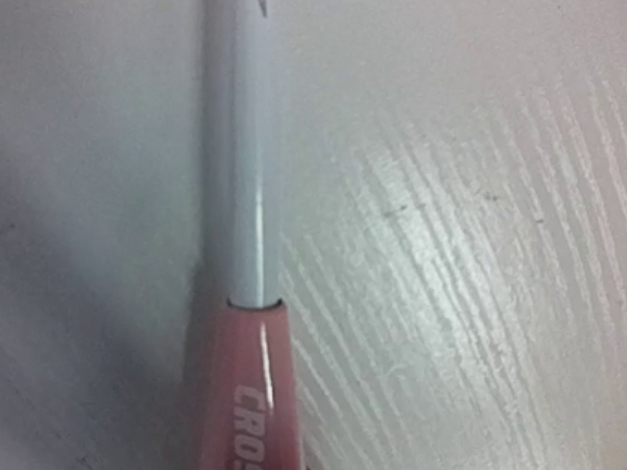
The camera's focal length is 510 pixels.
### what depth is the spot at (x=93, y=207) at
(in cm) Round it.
7 cm

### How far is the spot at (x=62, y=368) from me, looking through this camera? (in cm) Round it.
8 cm

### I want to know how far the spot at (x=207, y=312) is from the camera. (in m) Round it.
0.08 m

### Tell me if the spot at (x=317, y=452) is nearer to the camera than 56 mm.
nope

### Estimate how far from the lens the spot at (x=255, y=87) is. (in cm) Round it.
7 cm

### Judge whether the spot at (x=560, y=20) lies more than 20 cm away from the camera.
nope

